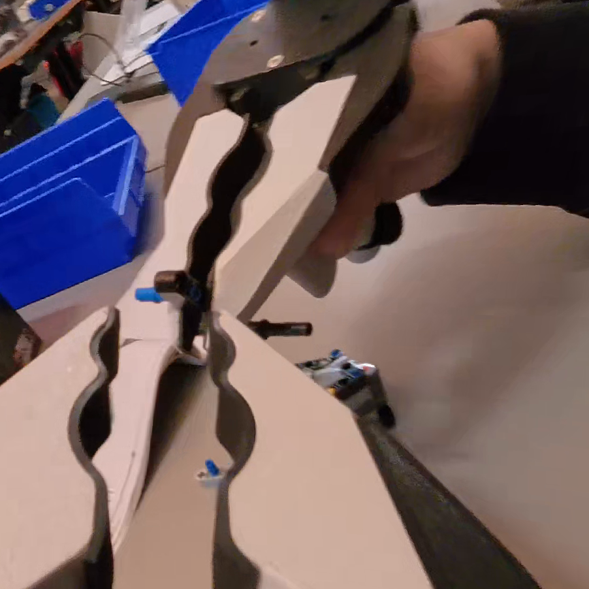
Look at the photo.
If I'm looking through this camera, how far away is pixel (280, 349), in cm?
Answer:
~35.9 cm.
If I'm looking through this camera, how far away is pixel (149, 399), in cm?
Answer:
~31.2 cm.
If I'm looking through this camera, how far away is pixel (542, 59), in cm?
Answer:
~26.0 cm.
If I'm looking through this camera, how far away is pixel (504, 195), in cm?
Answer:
~29.1 cm.
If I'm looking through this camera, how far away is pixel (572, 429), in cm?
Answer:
~26.4 cm.
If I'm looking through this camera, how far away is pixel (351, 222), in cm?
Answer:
~23.1 cm.
